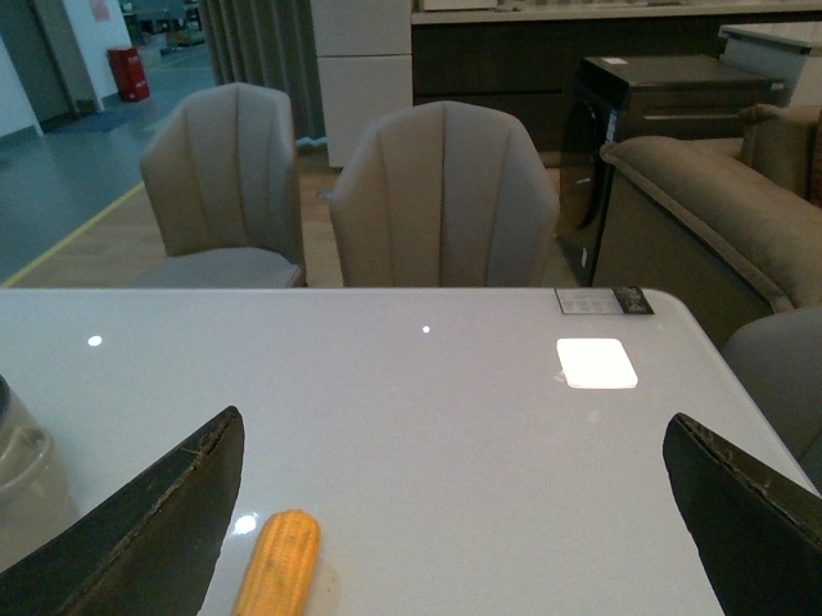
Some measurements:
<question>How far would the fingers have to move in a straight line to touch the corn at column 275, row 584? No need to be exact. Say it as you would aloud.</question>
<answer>Three hundred thirty-four millimetres</answer>
